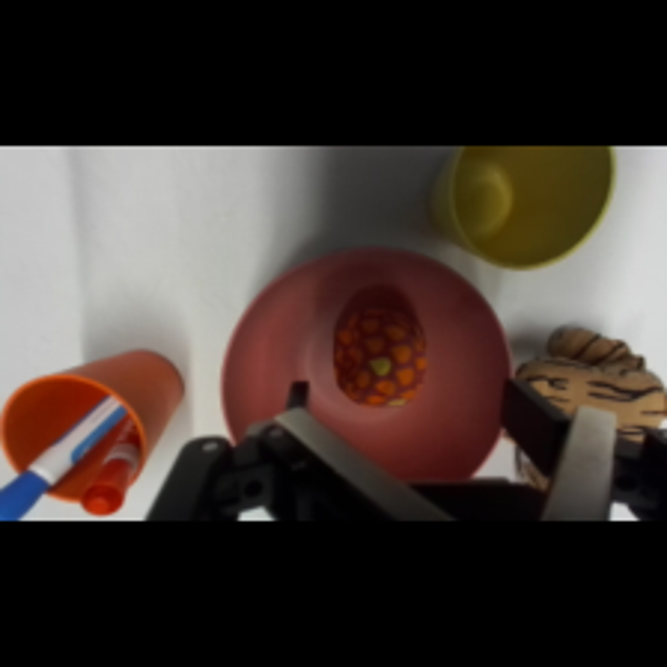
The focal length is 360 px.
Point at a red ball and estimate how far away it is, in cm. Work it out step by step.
Pixel: (379, 349)
Edges: (379, 308), (379, 403)
Span in the image = 403 - 308 = 95 px
Physical span ≈ 6.1 cm
Depth = focal length · physical span / span in the image = 360 · 6.1 / 95 = 23.1 cm
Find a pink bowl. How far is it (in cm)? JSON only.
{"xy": [275, 358], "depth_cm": 25.2}
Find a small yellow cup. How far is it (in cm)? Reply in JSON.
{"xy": [528, 200], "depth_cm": 22.8}
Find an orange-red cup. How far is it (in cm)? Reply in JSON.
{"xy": [150, 382], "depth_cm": 22.8}
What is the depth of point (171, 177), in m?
0.240
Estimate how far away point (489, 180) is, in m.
0.242
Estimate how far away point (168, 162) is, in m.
0.238
